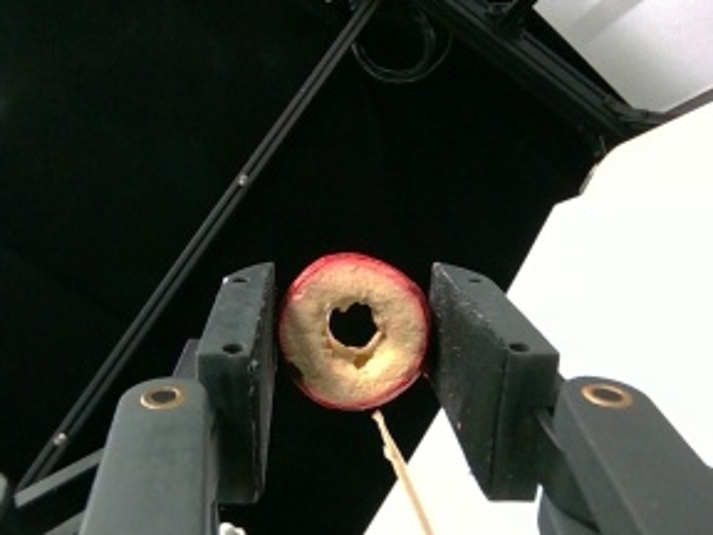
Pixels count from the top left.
Question: In this picture, how far from the camera is the spot at pixel column 142, row 40?
Answer: 1.39 metres.

Question: Depth to the spot at pixel column 87, row 137, please.
Answer: 1.32 metres.

Question: Which one is farther, camera-wise: the spot at pixel column 248, row 8 or the spot at pixel column 439, row 511?
Answer: The spot at pixel column 248, row 8.

Question: Tell me the distance from the viewpoint to the spot at pixel column 167, row 90.
Answer: 1.39 metres.

Question: How far does the camera sit from the spot at pixel column 246, row 40?
Answer: 1.48 metres.

Question: Are the camera and the spot at pixel column 229, row 253 separated by more than 2 metres?
Answer: No.

Question: Using depth, how far is the spot at pixel column 248, row 8 from the spot at pixel column 439, row 511?
Answer: 1.44 metres.

